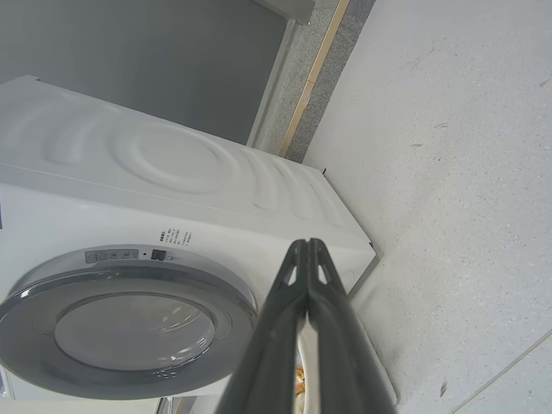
Say the depth of the spot at pixel (175, 40). Give it in cm. 114.5 cm
Who's farther from the camera here, the spot at pixel (220, 239) or the spot at pixel (431, 83)? The spot at pixel (431, 83)
Which one is more in the foreground, the spot at pixel (210, 174) or the spot at pixel (84, 49)? The spot at pixel (210, 174)
need distance the spot at pixel (220, 239) to the spot at pixel (468, 378)
Give it in cm. 47.4 cm
How much distance lies between the spot at pixel (210, 174) and the spot at pixel (520, 244), point to point, in cm? 58.0 cm
